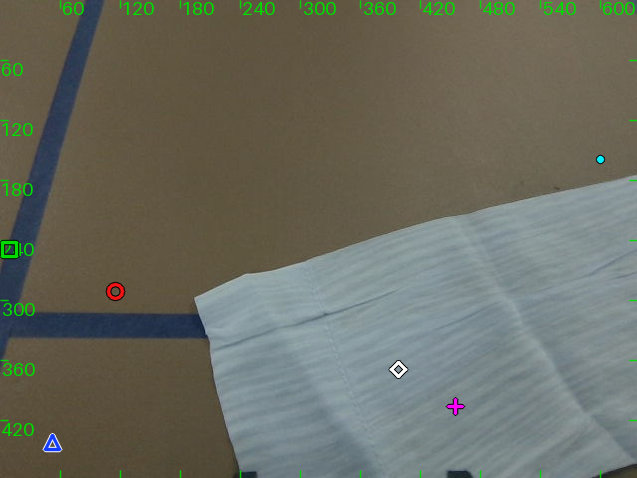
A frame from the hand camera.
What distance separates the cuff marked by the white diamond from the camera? About 18.5 cm
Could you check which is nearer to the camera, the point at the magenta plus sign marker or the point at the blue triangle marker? The point at the blue triangle marker
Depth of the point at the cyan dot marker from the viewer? About 27.1 cm
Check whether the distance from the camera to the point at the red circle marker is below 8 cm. No
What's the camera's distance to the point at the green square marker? About 18.4 cm
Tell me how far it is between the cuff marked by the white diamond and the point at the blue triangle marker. About 12.6 cm
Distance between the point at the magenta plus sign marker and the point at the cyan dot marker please About 18.3 cm
